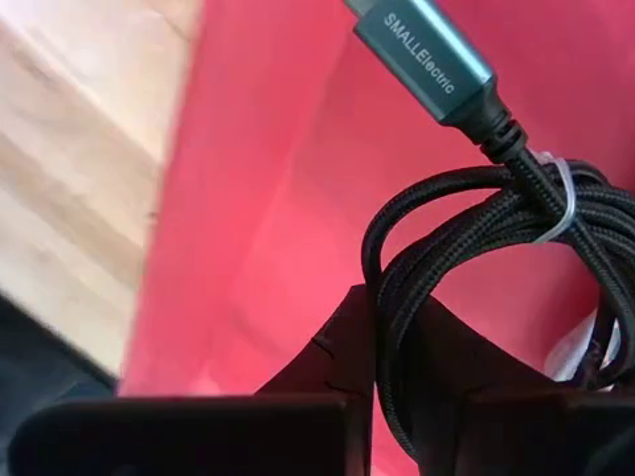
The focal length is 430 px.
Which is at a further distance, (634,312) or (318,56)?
(318,56)

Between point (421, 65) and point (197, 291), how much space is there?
151 mm

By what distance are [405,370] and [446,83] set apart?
5.7 cm

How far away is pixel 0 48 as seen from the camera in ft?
0.514

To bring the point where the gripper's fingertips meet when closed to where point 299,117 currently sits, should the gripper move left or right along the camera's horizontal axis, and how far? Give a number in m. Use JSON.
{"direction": "left", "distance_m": 0.025}

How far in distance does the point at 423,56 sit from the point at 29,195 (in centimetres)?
18.8

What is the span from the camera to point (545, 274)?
0.137 m

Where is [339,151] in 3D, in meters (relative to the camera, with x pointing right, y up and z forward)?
(0.007, 0.028, 0.137)

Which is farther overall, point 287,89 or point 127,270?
point 127,270

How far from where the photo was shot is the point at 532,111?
113 mm

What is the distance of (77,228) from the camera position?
0.194m

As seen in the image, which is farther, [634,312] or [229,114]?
[229,114]

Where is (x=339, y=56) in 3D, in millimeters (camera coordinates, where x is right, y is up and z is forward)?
(6, 52, 122)

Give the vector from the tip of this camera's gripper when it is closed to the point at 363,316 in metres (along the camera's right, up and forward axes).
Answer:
(-0.010, 0.002, -0.023)

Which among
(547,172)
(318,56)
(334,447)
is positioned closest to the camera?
(334,447)

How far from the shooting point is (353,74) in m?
0.123

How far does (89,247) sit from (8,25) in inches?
3.52

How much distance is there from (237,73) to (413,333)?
3.81 inches

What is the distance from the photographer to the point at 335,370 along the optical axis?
6.5 centimetres

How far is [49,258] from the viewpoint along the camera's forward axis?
0.694 ft

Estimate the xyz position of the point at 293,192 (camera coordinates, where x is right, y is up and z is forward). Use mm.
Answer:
(-8, 16, 150)

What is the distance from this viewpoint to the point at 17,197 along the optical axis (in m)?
0.195

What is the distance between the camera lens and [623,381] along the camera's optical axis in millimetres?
96

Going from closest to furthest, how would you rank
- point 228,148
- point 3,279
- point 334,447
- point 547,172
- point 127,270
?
point 334,447 < point 547,172 < point 228,148 < point 127,270 < point 3,279

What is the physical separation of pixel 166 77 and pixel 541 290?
0.143 metres

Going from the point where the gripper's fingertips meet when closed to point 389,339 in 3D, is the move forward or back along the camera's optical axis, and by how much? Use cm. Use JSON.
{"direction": "back", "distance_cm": 2.3}

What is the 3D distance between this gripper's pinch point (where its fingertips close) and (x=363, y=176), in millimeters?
48
